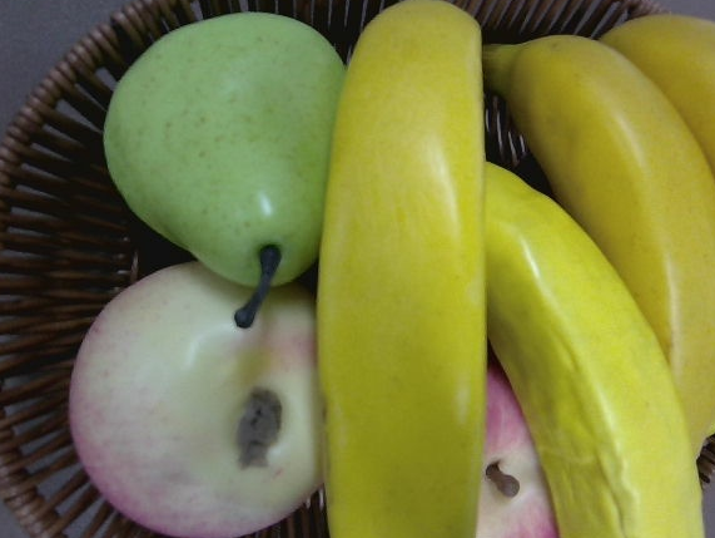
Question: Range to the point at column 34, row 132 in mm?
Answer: 159 mm

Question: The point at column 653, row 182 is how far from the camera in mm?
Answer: 150 mm

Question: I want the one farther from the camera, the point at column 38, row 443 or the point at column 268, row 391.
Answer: the point at column 38, row 443

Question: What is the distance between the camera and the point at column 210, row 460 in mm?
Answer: 144 mm

